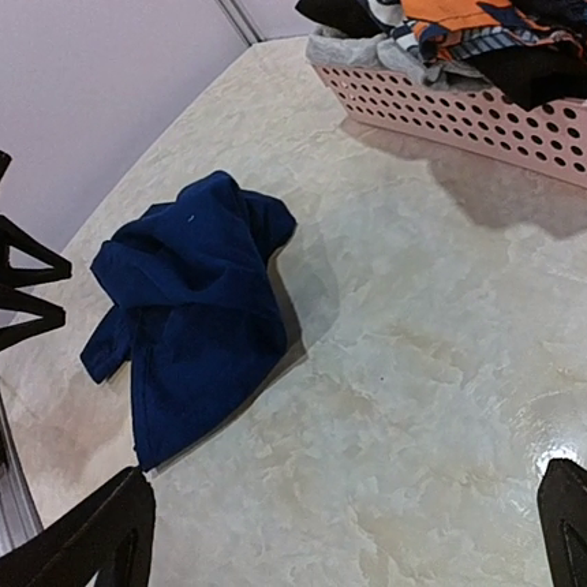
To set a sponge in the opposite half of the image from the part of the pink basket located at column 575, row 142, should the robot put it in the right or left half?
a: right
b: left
b
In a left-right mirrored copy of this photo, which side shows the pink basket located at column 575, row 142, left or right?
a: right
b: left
b
